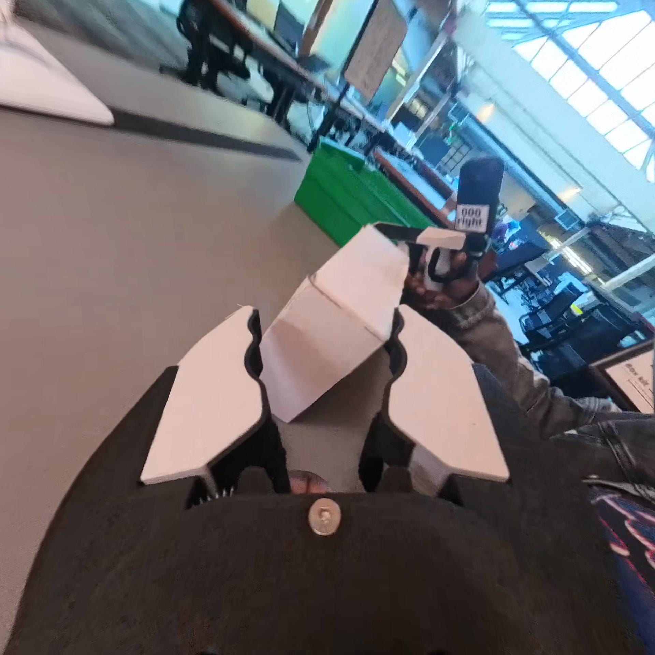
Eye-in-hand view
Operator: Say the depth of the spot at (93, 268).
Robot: 18.5 cm.
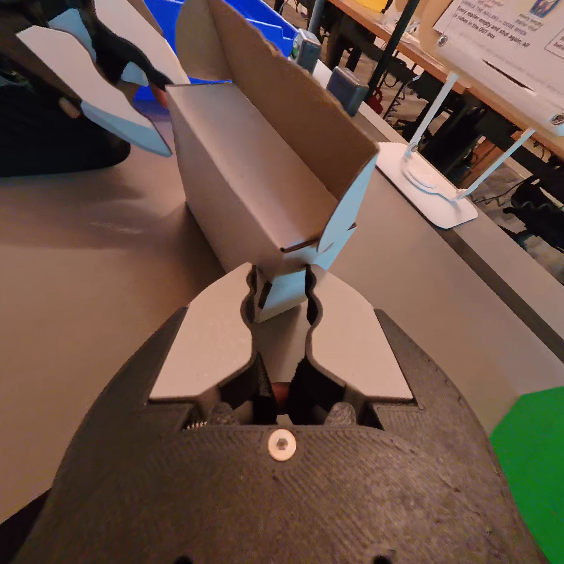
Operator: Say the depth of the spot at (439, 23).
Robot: 34.3 cm.
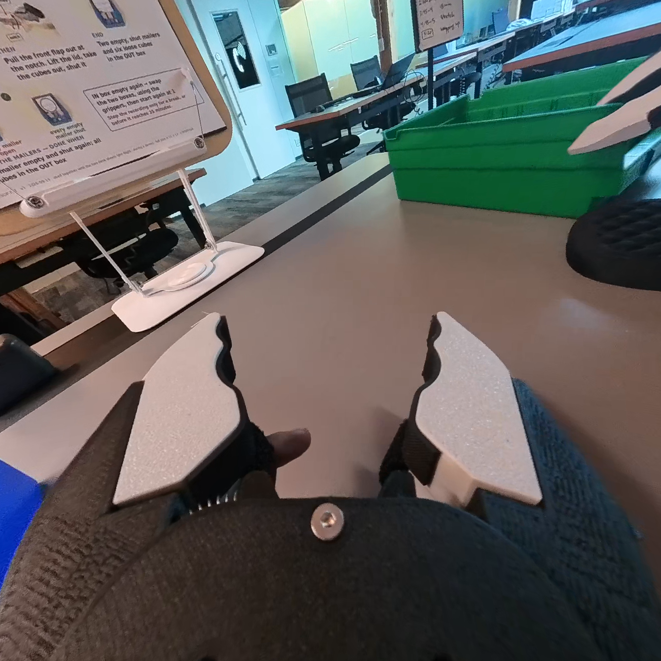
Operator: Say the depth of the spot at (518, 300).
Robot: 23.4 cm.
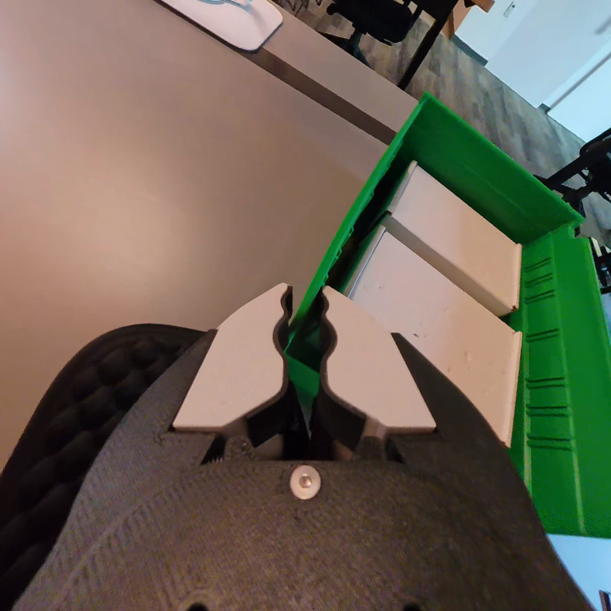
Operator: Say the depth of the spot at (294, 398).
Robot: 17.3 cm.
